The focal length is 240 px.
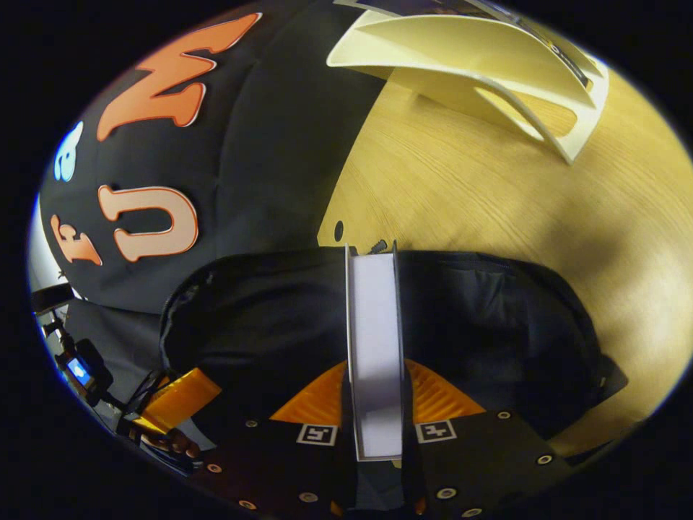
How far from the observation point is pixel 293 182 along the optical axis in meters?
0.584

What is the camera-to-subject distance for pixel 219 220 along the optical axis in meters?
0.577

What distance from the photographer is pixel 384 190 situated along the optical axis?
0.416 m

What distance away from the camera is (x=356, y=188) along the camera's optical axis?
52.4cm

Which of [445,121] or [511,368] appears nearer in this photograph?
[511,368]

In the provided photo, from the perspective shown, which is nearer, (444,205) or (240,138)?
(444,205)

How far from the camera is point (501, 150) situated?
0.189m

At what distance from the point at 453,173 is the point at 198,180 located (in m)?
0.534

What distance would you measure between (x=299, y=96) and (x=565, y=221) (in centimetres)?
52.5

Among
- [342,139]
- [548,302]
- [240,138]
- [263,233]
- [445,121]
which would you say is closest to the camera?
[548,302]

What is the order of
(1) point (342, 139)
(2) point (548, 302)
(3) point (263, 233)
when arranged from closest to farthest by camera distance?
1. (2) point (548, 302)
2. (1) point (342, 139)
3. (3) point (263, 233)

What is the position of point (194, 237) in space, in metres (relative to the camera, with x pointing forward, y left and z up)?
(0.575, 0.446, 0.078)

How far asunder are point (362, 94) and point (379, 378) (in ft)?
1.988

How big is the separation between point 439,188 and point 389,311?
23.1cm

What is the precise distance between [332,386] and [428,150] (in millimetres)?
353

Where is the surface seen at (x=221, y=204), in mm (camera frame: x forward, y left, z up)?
(536, 332, 167)

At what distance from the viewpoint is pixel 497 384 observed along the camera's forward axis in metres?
0.143

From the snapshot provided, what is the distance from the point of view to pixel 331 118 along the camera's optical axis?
460 millimetres

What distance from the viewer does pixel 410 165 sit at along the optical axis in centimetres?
34.3

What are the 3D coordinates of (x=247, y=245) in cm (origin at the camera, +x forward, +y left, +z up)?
(69.9, 31.8, 5.5)

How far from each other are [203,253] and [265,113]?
19.56 inches

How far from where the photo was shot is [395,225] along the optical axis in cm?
38.0

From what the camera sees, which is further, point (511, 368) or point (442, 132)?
point (442, 132)
